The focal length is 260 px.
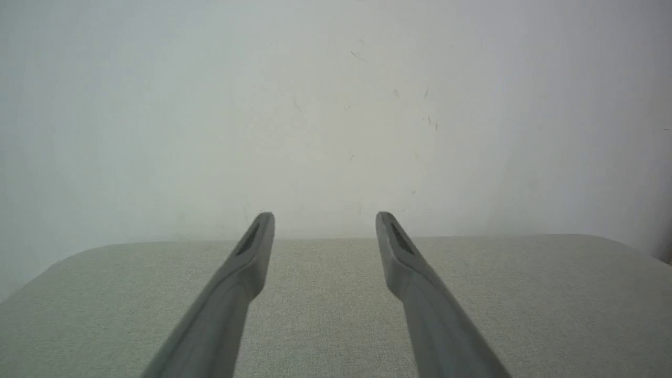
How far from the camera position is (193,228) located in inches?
24.18

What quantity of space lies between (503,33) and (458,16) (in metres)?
0.11

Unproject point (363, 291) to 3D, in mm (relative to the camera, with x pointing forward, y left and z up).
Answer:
(331, -37, -116)

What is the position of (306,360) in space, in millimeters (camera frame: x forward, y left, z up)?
(239, 26, -150)

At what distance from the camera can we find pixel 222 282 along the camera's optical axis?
72 millimetres

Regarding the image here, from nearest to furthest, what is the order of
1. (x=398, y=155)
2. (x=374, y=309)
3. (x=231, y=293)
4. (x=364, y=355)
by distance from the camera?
(x=231, y=293) < (x=364, y=355) < (x=374, y=309) < (x=398, y=155)

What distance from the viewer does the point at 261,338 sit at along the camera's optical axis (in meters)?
0.26

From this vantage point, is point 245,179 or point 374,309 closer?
point 374,309

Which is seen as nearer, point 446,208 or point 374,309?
point 374,309

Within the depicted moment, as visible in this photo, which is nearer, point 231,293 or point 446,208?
point 231,293

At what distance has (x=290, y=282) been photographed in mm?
346

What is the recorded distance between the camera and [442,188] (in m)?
0.63

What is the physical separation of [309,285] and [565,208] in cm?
75.3

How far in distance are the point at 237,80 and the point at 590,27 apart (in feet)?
2.47

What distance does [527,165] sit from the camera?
623 mm

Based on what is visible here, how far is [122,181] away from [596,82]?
1092 mm

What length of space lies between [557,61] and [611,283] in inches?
18.36

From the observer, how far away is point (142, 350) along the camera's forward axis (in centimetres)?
24.5

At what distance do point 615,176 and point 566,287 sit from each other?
22.11 inches

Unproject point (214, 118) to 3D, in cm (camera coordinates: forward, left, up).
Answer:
(52.6, 24.5, 16.8)

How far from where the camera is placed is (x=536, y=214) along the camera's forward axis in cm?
68.0

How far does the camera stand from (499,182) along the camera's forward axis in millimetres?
635

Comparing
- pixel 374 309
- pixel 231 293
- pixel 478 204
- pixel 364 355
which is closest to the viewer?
pixel 231 293
